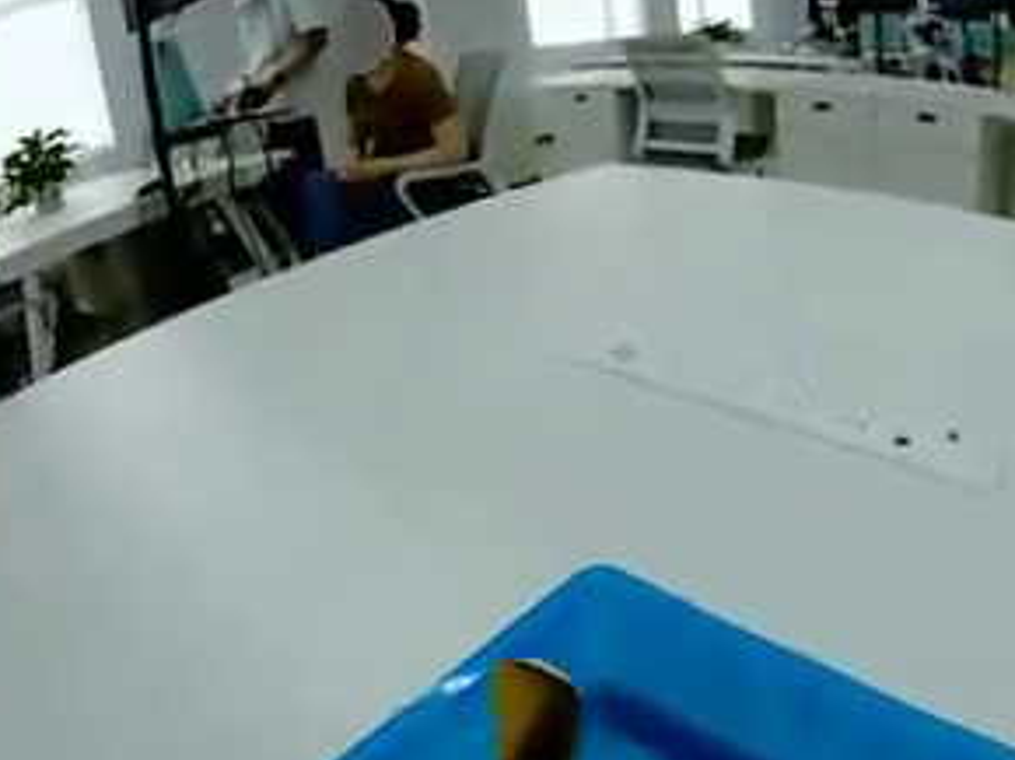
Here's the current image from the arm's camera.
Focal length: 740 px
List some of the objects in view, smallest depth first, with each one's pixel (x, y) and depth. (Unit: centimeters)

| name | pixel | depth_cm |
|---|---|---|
| office chair | [425, 190] | 210.7 |
| green potted plant | [36, 169] | 243.7 |
| office chair | [687, 110] | 261.3 |

